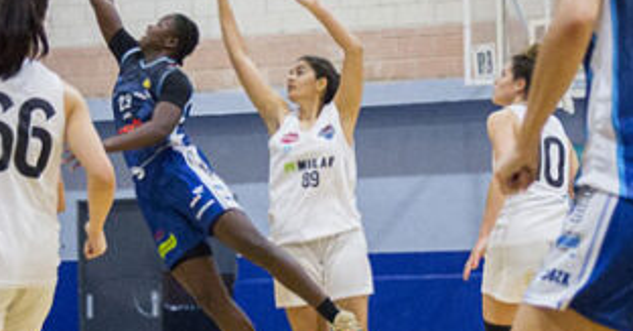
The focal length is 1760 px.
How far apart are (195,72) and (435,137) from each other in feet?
9.05

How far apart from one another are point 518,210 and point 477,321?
31.0 feet

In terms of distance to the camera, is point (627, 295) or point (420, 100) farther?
point (420, 100)

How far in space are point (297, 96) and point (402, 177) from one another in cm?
963

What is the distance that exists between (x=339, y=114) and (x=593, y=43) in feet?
14.7

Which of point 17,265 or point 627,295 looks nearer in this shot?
point 627,295

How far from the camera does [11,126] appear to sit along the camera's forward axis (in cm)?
538

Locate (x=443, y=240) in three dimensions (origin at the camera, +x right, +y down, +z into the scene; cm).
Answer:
(126, 75, 1761)

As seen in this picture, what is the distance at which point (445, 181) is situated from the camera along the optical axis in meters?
17.6

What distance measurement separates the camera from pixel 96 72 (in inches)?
747

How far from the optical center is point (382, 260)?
17.7 m

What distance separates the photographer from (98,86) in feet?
62.1

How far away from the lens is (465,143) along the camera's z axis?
17508 mm

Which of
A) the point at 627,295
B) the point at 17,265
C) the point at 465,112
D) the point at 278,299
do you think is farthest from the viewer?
the point at 465,112

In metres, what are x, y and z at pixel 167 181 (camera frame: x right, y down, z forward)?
(-0.69, 0.07, 8.11)

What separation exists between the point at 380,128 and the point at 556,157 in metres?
9.83

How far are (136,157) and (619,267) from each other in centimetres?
474

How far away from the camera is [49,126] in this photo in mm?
5441

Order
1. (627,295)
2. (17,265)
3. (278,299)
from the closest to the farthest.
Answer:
(627,295) → (17,265) → (278,299)

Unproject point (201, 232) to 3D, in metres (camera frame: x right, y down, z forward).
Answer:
(-0.53, 0.31, 8.17)

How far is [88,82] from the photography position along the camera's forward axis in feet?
62.3

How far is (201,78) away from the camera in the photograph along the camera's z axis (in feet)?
61.2

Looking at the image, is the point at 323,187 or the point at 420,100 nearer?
the point at 323,187
